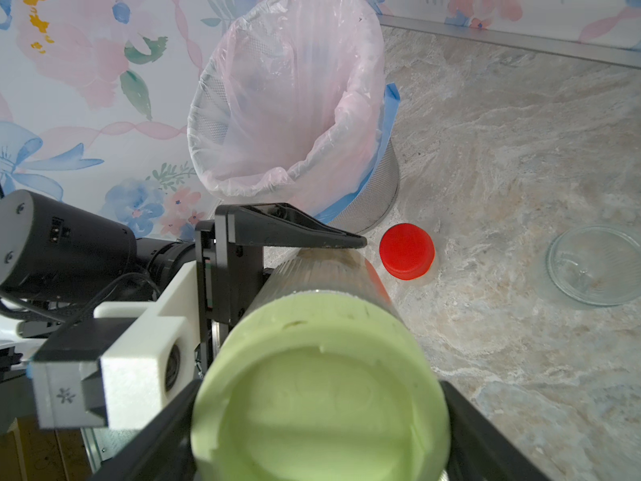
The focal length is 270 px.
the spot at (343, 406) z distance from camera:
8.2 cm.
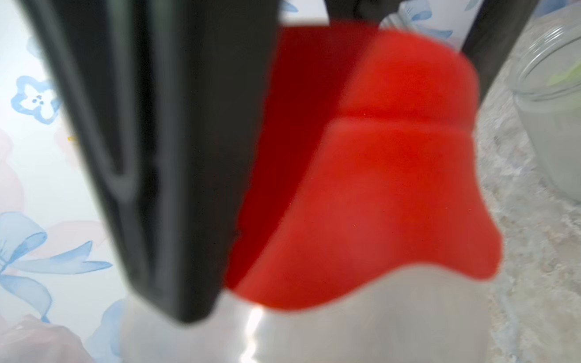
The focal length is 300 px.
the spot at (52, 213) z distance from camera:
47.2 cm.
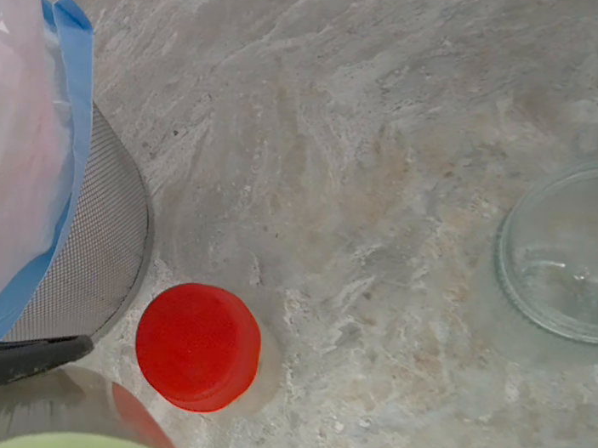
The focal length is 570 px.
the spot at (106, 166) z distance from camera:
38.6 cm.
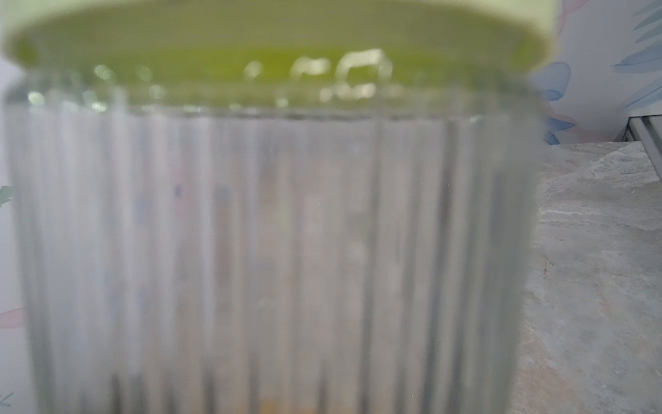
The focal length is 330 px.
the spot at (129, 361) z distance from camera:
6.3 cm.
